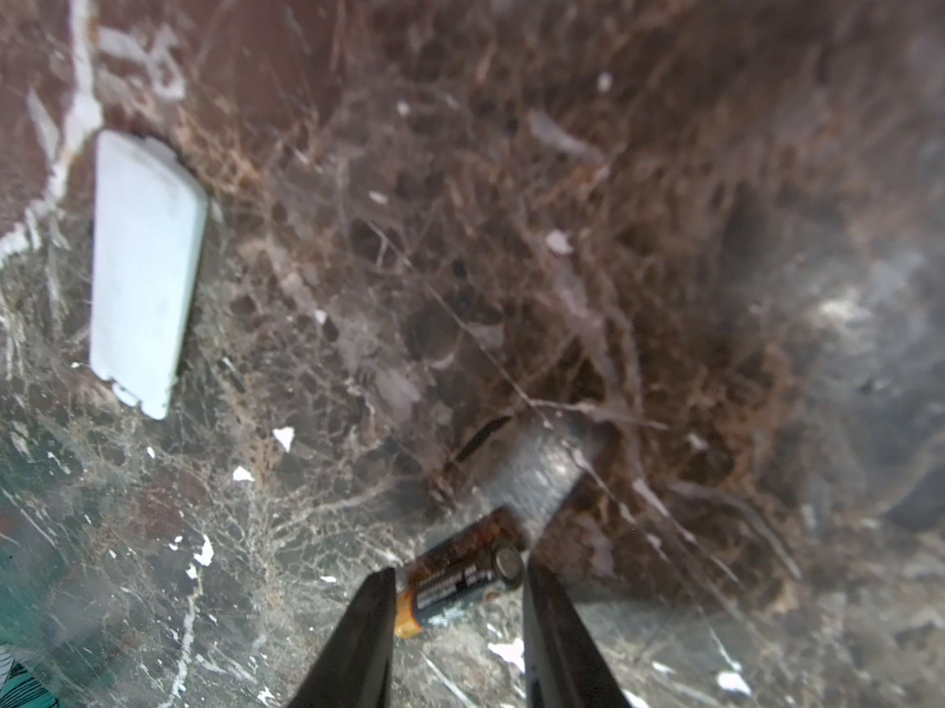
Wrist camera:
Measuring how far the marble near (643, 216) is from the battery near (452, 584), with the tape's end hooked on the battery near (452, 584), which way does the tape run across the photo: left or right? Right.
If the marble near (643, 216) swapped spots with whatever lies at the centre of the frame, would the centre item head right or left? Right.
